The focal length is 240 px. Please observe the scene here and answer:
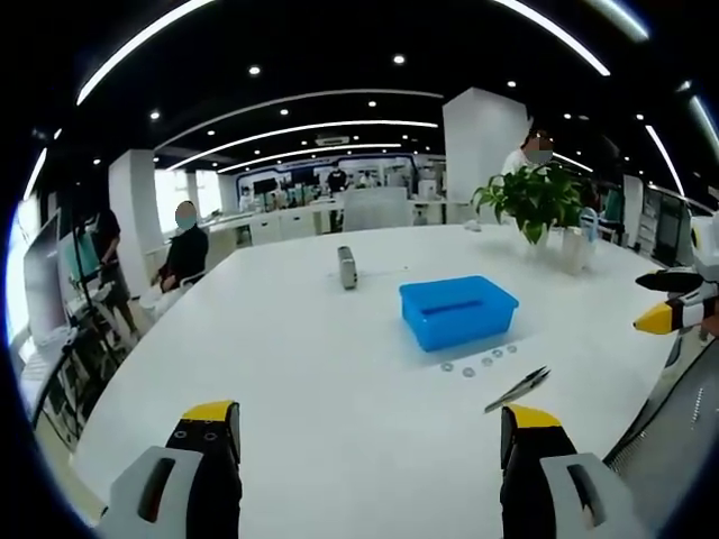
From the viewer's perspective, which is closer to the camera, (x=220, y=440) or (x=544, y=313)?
(x=220, y=440)

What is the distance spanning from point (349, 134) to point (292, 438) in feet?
18.461

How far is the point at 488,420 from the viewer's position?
0.206 meters

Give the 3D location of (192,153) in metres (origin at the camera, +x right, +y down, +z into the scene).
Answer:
(-3.654, -2.799, 3.143)

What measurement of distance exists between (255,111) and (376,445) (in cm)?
437.8

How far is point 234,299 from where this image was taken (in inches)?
20.29

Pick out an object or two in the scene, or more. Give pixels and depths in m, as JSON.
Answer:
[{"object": "blue container", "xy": [457, 311], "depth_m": 0.404}, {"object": "tweezers", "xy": [517, 389], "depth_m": 0.235}]

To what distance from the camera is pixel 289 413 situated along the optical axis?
9.24 inches

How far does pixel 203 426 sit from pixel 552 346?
41.8cm

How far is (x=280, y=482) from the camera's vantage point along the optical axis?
155 millimetres

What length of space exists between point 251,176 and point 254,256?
5.297 m

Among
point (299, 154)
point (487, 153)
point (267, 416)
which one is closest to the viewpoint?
point (267, 416)

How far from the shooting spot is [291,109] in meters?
2.954

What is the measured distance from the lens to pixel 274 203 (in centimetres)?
468.9

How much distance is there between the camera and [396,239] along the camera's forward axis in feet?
2.958

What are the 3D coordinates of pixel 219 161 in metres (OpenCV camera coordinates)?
(-3.800, -3.227, 4.318)

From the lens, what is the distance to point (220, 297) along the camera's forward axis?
537 mm

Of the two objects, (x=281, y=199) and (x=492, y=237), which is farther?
(x=281, y=199)
